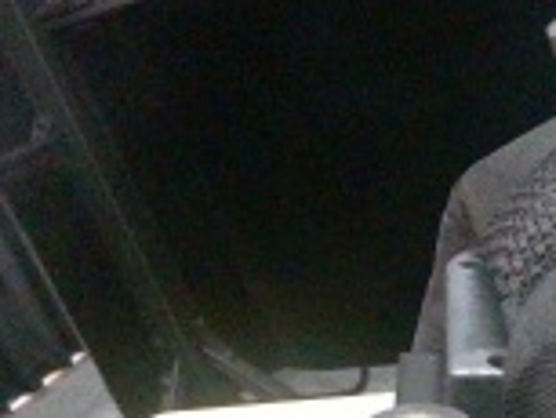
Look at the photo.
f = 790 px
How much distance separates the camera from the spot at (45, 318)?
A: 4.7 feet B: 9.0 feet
B
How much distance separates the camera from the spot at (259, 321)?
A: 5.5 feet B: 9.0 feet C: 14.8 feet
A
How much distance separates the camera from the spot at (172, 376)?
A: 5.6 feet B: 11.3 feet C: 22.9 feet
A
